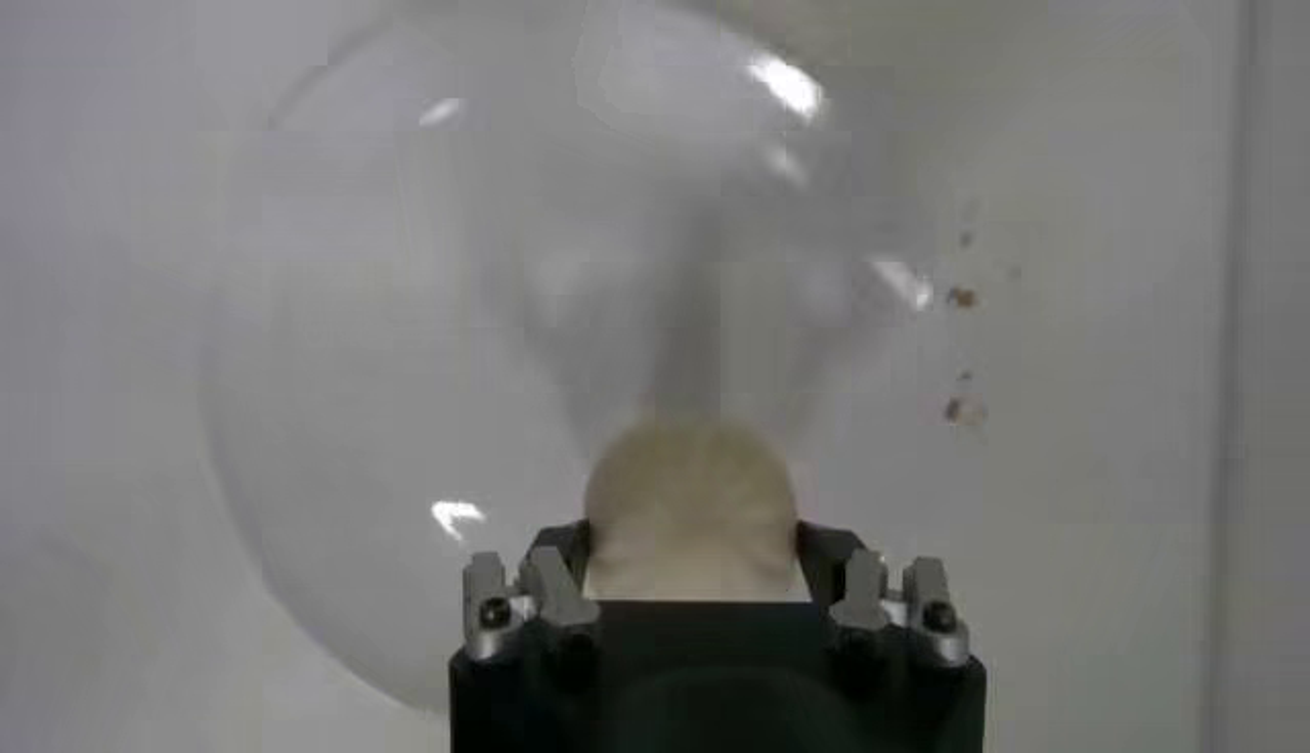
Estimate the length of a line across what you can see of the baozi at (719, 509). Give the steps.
Real size ≈ 7.0 cm
Edge pixels: (586, 509), (795, 509)
Size in the image = 795 - 586 = 209 px
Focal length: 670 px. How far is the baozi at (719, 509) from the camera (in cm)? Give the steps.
Distance = focal length × real size / size in the image = 670 × 7.0 / 209 = 22.4 cm
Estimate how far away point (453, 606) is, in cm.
31.9
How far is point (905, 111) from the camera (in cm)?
34.9
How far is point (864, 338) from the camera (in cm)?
34.8
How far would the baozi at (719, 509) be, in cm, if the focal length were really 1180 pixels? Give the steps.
Distance = focal length × real size / size in the image = 1180 × 7.0 / 209 = 39.5 cm
